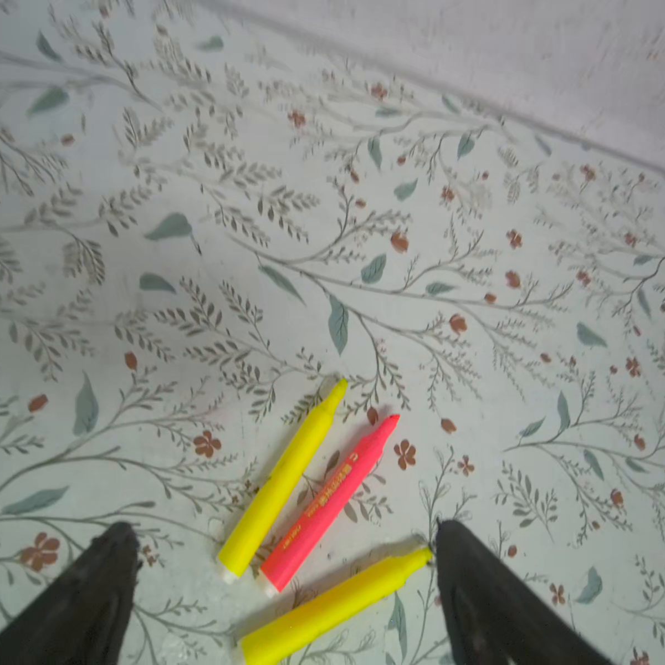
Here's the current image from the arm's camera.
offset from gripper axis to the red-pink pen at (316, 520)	Right: 0.6 inches and down: 3.7 inches
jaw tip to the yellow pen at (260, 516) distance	4.6 inches
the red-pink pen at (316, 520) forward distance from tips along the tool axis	3.1 inches
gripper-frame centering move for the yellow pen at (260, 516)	Left: 0.6 inches and down: 3.4 inches
